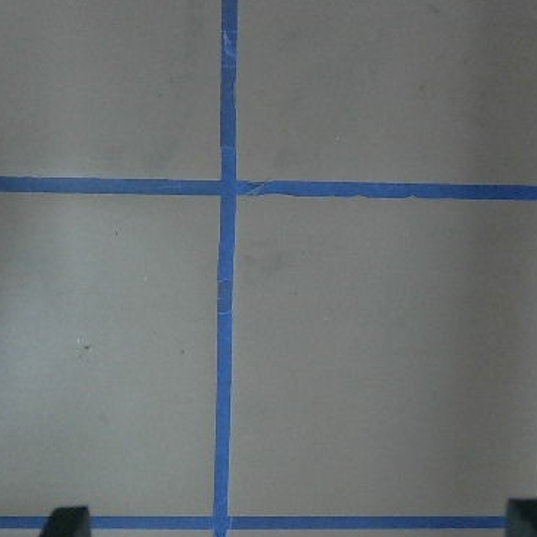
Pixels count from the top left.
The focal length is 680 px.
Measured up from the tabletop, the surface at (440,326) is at 0 inches.
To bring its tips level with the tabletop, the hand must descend 12 inches.
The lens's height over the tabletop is 18 inches.
